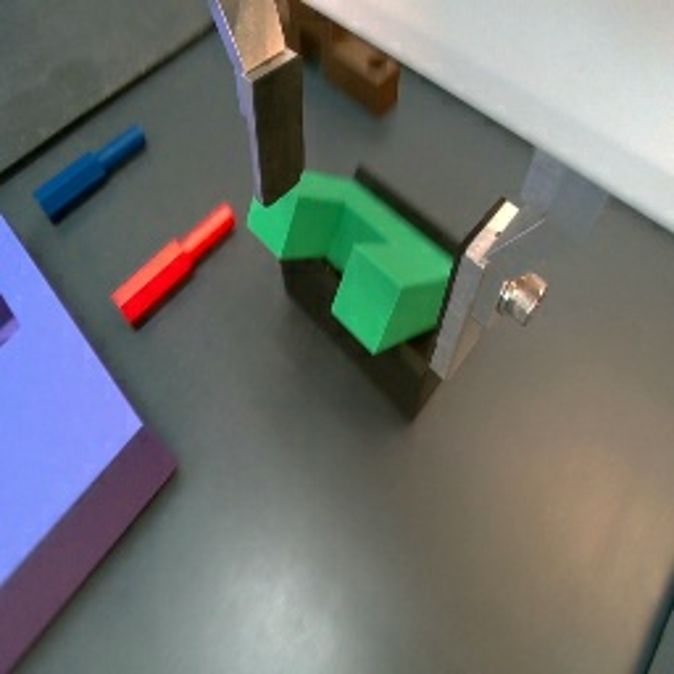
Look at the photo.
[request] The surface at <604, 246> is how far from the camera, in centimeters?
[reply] 31.6 centimeters
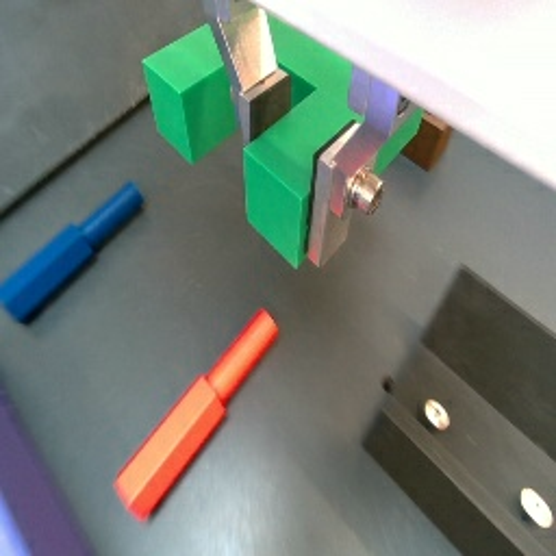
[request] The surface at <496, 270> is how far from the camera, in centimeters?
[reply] 22.5 centimeters
